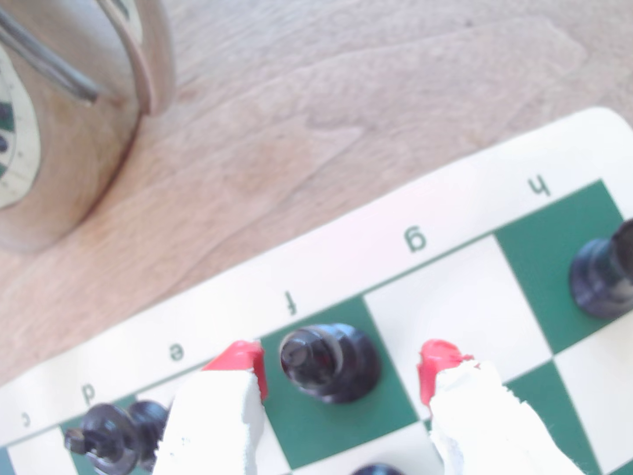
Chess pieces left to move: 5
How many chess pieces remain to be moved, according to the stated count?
5 pieces
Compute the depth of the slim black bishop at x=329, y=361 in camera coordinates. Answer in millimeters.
The camera is 107 mm from the slim black bishop at x=329, y=361.
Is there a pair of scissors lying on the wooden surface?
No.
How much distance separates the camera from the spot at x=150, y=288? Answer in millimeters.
About 159 mm from the camera.
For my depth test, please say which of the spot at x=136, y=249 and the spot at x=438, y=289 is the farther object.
The spot at x=136, y=249 is the more distant one.
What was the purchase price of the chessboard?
The photo cannot show this.
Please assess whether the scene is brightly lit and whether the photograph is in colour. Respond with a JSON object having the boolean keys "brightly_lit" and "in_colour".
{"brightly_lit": true, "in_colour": true}
